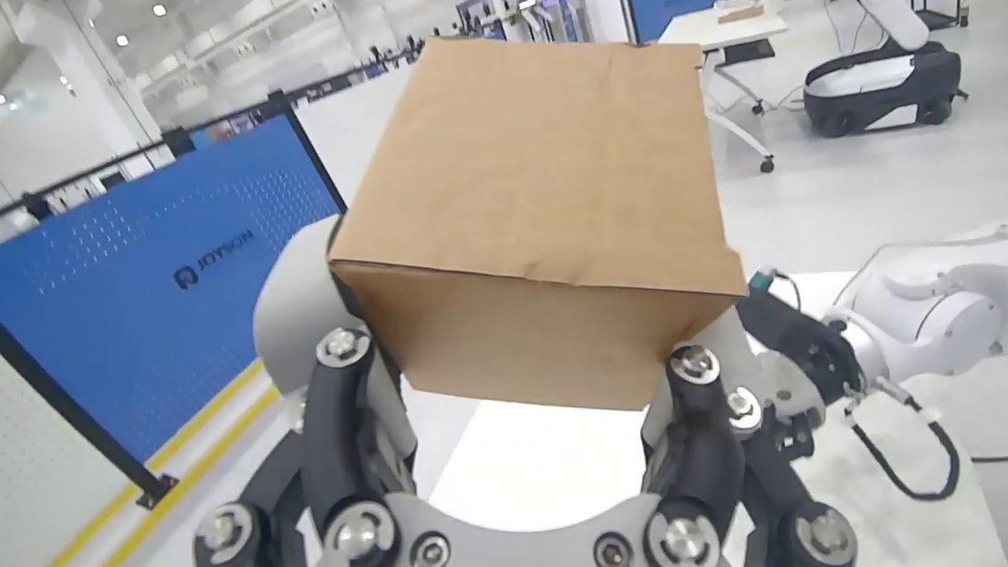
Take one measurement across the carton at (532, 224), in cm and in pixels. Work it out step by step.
Real size ≈ 7.5 cm
Edges: (345, 220), (723, 229)
Apparent size = √((723 − 345)² + (229 − 220)²) = 378 px
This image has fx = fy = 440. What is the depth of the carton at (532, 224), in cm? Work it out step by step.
Distance = focal length × real size ÷ apparent size = 440 × 7.5 ÷ 378 = 8.7 cm
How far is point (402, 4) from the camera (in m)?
5.196
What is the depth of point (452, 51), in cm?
12.0
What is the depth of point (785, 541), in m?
0.068
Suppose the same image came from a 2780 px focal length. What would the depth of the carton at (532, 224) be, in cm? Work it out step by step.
Distance = focal length × real size ÷ apparent size = 2780 × 7.5 ÷ 378 = 55.2 cm
